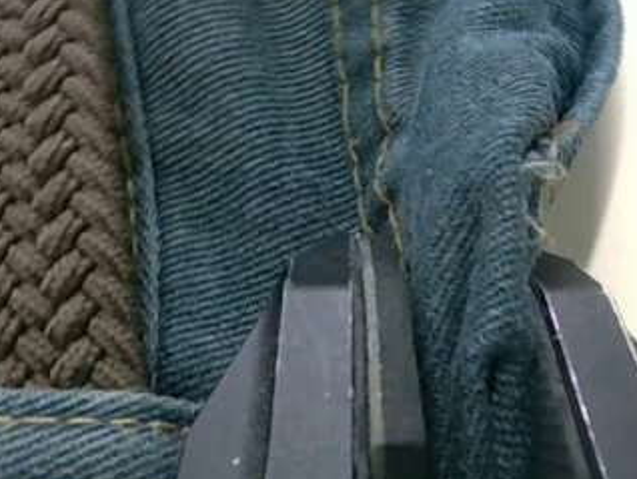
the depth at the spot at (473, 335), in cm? Depth: 6.7 cm.
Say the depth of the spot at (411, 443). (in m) I'd estimate 0.060 m.
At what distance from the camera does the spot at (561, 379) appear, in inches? Roughly 2.4 in from the viewpoint.
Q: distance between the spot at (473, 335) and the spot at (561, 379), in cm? 0.9 cm or so.
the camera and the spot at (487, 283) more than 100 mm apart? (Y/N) N
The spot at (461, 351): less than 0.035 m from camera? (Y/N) N
